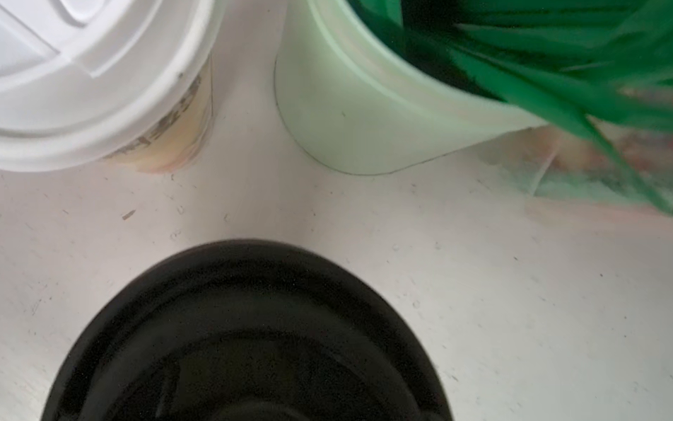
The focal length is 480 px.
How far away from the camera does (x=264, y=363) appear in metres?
0.09

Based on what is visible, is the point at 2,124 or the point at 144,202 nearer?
the point at 2,124

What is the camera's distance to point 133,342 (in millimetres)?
86

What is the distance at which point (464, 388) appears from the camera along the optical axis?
0.959 feet

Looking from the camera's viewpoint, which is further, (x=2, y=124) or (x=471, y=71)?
(x=471, y=71)

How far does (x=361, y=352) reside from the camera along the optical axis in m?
0.09

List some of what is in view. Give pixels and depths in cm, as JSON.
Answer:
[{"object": "black lid", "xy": [250, 321], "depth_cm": 8.8}]

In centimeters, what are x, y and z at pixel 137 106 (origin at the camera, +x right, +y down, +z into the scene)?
(-4.5, -2.2, 9.9)

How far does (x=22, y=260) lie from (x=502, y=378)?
27.8 centimetres

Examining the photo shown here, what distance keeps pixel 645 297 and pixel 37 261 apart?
34.8 centimetres

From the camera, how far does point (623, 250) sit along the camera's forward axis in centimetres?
31.4

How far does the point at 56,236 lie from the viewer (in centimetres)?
24.9

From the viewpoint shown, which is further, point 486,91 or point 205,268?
point 486,91

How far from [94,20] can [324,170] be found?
7.85 inches

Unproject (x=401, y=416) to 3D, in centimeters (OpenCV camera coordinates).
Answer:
(1.1, 3.5, 9.4)

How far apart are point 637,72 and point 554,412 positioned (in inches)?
9.71

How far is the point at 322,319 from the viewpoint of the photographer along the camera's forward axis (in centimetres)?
9.3

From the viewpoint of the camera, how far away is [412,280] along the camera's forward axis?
289 millimetres
